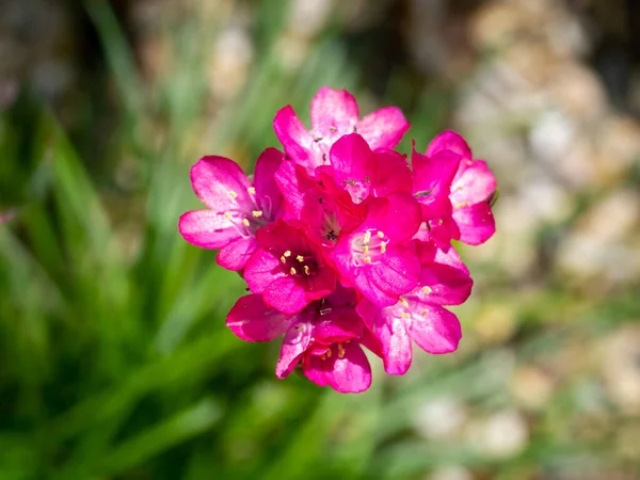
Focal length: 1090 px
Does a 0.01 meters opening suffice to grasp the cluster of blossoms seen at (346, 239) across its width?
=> no
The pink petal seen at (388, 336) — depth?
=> 8.5 centimeters
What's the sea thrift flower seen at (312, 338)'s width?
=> 1.1 centimeters
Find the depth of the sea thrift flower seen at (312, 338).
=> 8.2 centimeters
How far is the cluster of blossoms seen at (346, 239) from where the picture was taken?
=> 8.1 centimeters
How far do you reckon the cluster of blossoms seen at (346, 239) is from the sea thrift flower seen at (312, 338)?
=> 0.8 centimeters
